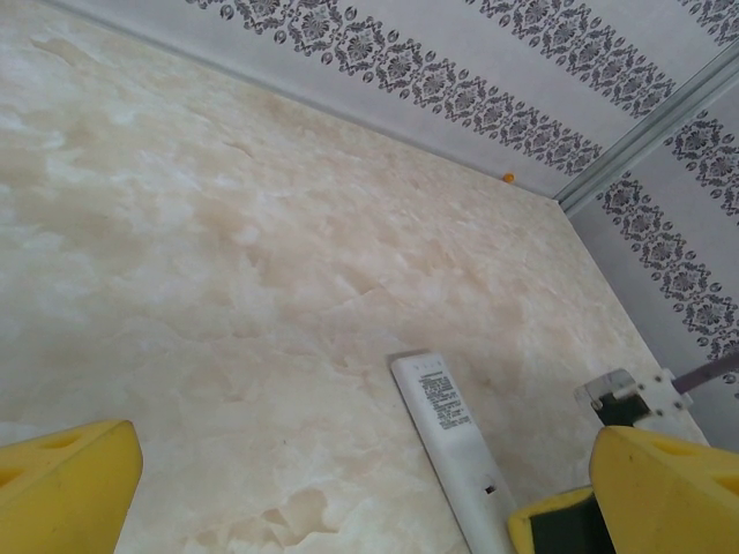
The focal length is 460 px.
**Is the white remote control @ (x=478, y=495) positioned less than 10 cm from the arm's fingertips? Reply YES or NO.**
NO

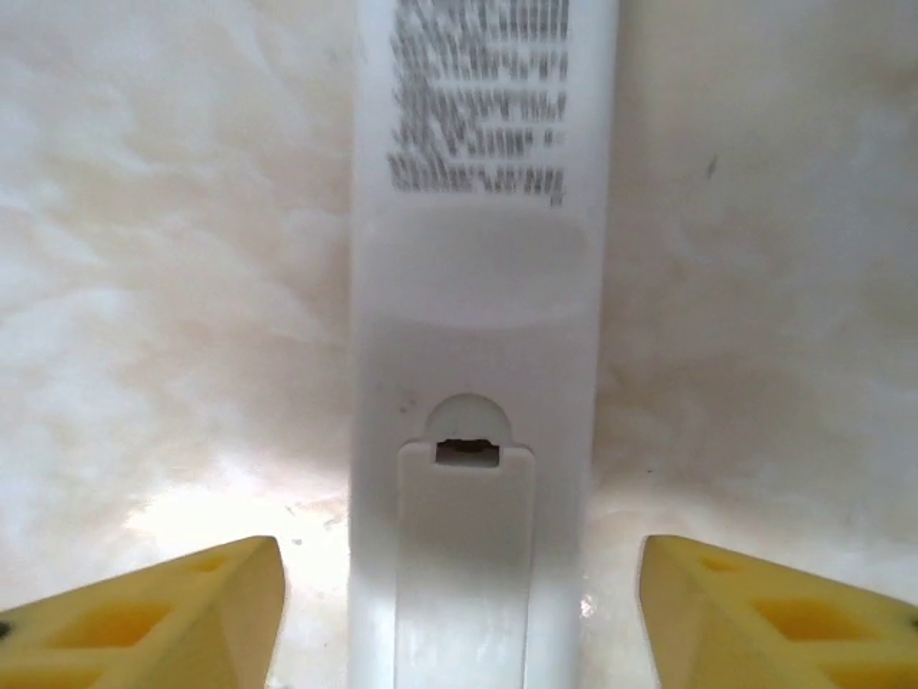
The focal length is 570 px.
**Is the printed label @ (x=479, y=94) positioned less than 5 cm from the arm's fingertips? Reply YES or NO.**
NO

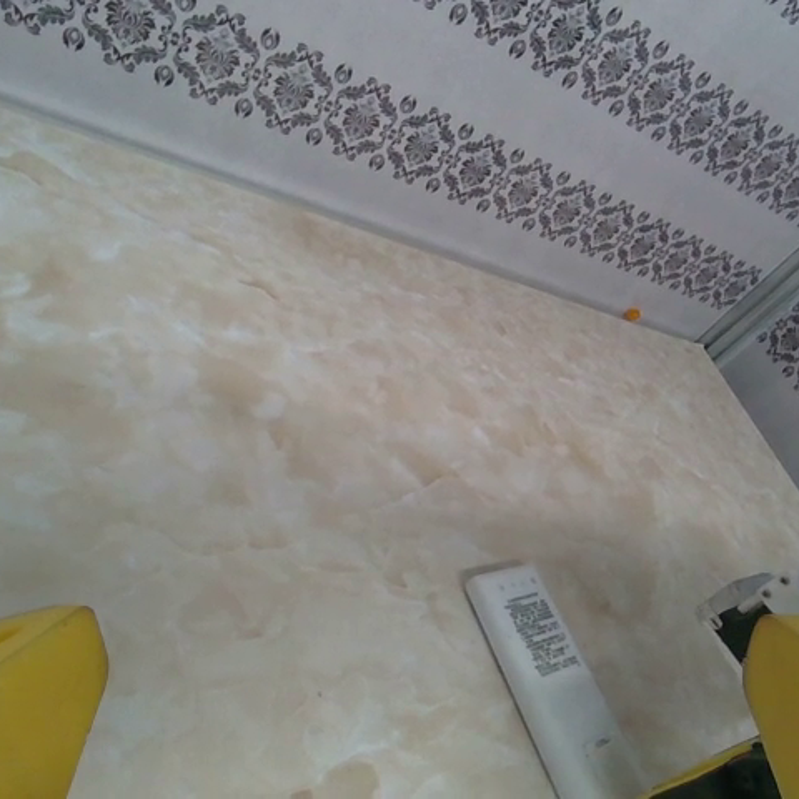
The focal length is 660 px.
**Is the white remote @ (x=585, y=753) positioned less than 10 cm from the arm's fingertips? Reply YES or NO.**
NO

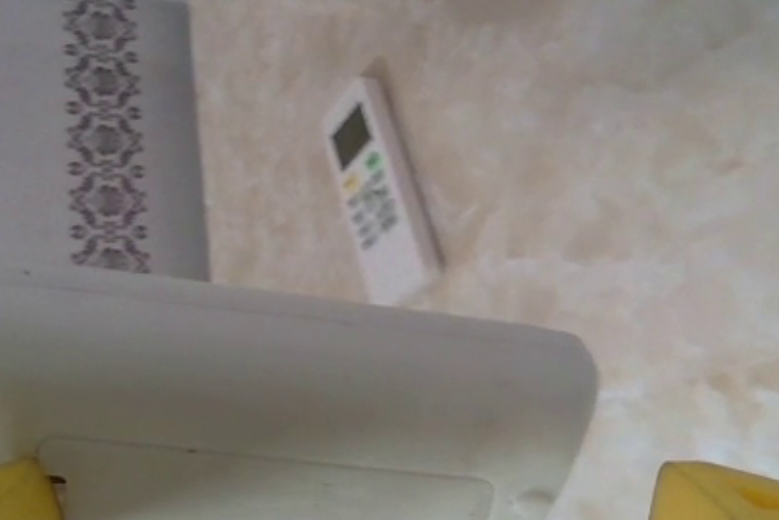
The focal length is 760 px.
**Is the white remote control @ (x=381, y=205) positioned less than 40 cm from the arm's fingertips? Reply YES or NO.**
YES

